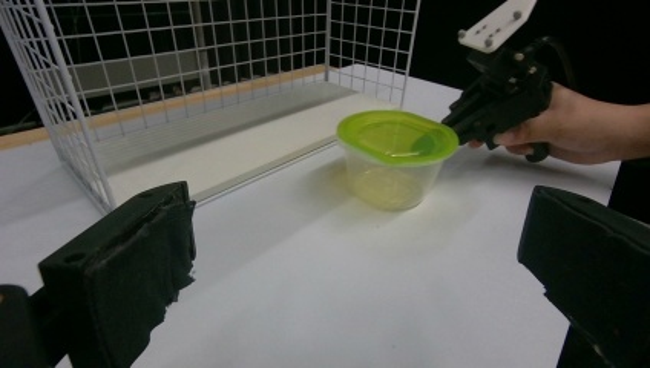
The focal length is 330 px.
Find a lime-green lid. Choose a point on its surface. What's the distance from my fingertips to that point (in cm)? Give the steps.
Where the fingertips would meet: pixel (355, 203), depth ≈ 11.2 cm
Lime-green lid: pixel (397, 137), depth ≈ 33.1 cm
Ahead = object depth - fingertip depth = 33.1 - 11.2 = 21.9 cm
Right of the fingertips ≈ 6.3 cm
Down from the fingertips ≈ -5.3 cm
Straight-line distance = √(ahead² + right² + down²) = √(21.9² + 6.3² + (-5.3)²) = 23.4 cm
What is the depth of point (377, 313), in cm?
21.1
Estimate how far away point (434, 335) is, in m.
0.200
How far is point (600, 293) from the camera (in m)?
0.069
